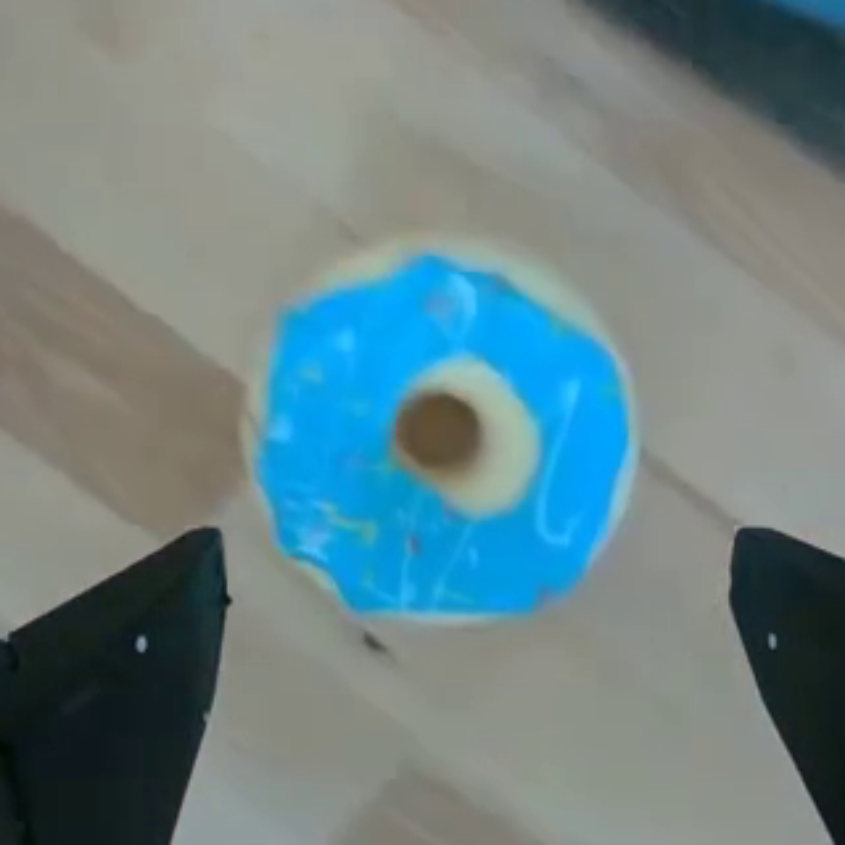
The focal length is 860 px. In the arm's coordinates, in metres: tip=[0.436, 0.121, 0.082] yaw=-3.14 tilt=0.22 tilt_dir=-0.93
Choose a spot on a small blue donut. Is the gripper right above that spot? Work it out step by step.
Small blue donut: pixel (423, 563)
Going straight down, the gripper lands at: (495, 448)
Error right in the image ≈ -0.014 m
Error up in the image ≈ -0.023 m
Image right, in the arm's axes = (cos(yaw), sin(yaw)) = (cos(-3.14), sin(-3.14)) = (-1.000, -0.002)
Image up, in the arm's axes = (-sin(yaw), cos(yaw)) = (0.002, -1.000)
Move = error right × image right + error up × image up = -0.014 × (-1.000, -0.002) + (-0.023) × (0.002, -1.000) = (0.014, 0.023) m
New position = tip + move = (0.436, 0.121) + (0.014, 0.023) = (0.450, 0.144) m
Length of the move = √(0.014² + 0.023²) = 0.027 m
Lined up (within 0.02 m)? 0.027 ≥ 0.02, so no
